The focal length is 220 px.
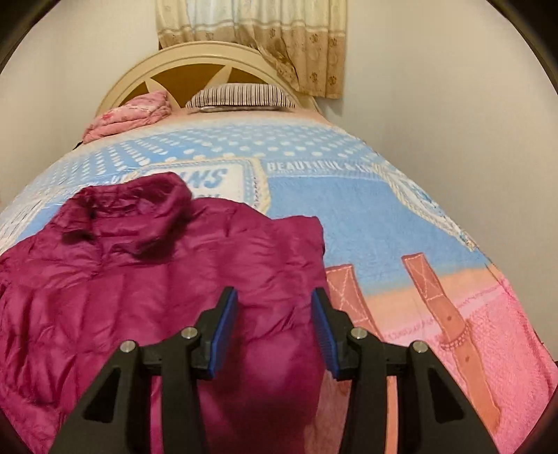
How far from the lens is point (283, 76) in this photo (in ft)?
3.902

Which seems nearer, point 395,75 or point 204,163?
point 204,163

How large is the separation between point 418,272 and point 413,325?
8.2 cm

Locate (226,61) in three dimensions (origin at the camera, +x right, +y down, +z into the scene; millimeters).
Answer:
(-322, -1235, 1082)

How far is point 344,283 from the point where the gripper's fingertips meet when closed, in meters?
0.111

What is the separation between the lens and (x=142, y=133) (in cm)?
74.8

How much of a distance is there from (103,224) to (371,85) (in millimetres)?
1904

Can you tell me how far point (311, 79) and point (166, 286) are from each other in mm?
1614

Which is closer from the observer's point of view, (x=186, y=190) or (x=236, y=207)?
(x=186, y=190)

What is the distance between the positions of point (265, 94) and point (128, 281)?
4.062ft

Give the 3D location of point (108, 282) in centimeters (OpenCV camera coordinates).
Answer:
(-16.8, 4.5, 16.7)

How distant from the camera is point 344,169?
1.451 feet

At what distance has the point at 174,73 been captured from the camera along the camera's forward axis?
1070 millimetres

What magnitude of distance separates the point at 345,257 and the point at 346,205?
4.67 inches

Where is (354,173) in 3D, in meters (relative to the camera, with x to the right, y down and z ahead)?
(0.179, -0.144, 0.430)

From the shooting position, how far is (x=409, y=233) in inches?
11.07

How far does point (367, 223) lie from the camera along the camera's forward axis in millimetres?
292

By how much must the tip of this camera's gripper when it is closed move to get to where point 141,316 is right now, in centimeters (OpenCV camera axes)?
(-11.2, 2.9, 1.8)

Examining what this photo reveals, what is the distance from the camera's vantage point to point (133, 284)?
6.67 inches

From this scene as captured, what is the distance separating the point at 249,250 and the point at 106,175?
0.496 m

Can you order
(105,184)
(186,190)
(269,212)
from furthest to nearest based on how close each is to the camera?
(105,184)
(269,212)
(186,190)

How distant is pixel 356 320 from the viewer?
17.7 centimetres

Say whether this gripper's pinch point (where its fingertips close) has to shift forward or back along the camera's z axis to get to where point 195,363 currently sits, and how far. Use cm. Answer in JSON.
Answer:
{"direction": "back", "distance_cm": 6.7}

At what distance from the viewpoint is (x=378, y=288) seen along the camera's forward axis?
205 millimetres

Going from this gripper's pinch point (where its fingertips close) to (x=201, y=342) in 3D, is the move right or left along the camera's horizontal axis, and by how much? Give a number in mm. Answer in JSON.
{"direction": "left", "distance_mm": 29}

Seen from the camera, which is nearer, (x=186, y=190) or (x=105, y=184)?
(x=186, y=190)

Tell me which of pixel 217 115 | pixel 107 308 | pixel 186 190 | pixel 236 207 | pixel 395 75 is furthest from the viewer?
pixel 395 75
